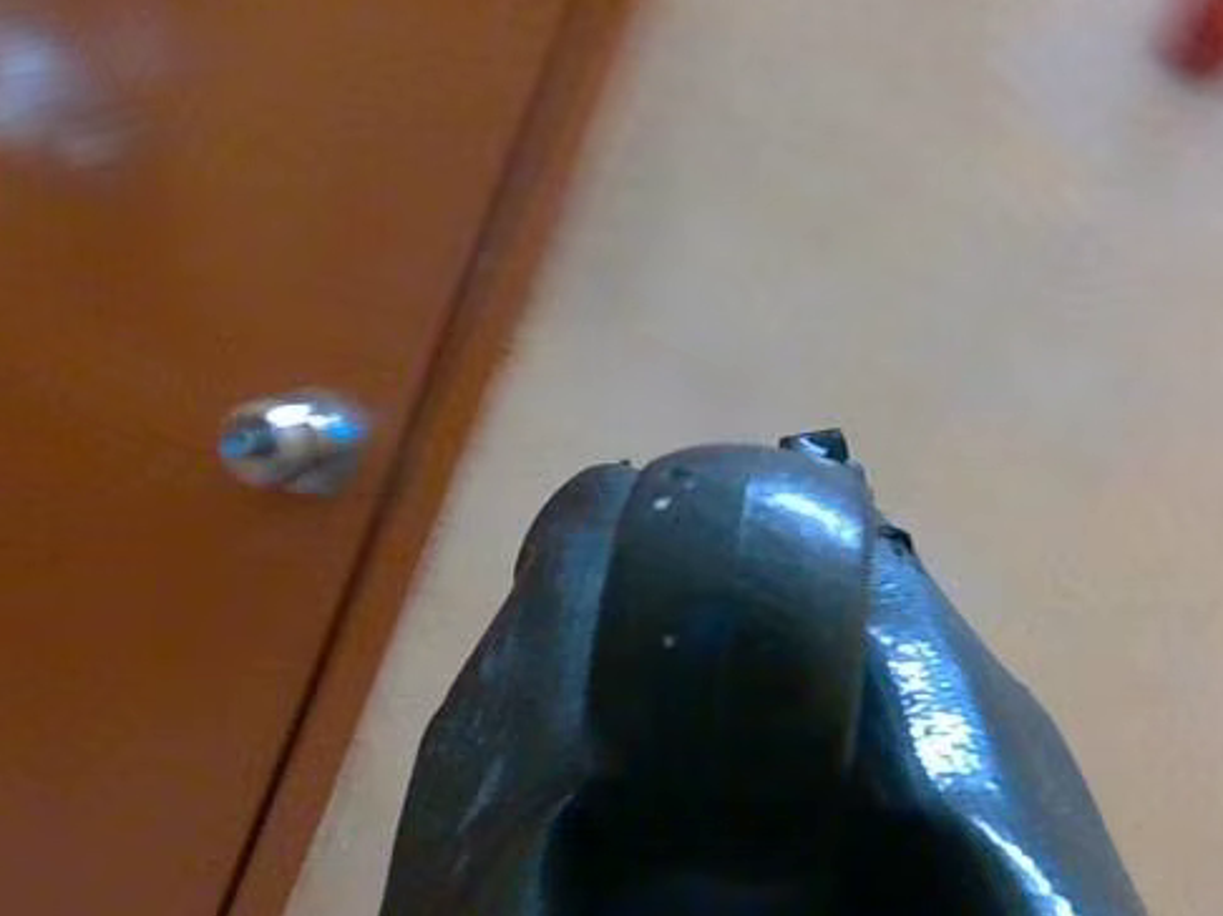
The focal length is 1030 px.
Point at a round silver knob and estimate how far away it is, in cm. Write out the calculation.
Pixel: (295, 441)
Edges: (223, 428), (362, 449)
Size in the image = √((362 - 223)² + (449 - 428)²) = 141 px
Actual size ≈ 7.8 cm
Distance = focal length × actual size / size in the image = 1030 × 7.8 / 141 = 57.0 cm
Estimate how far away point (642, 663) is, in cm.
6.0
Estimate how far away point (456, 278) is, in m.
0.535
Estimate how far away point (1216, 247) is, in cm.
46.5
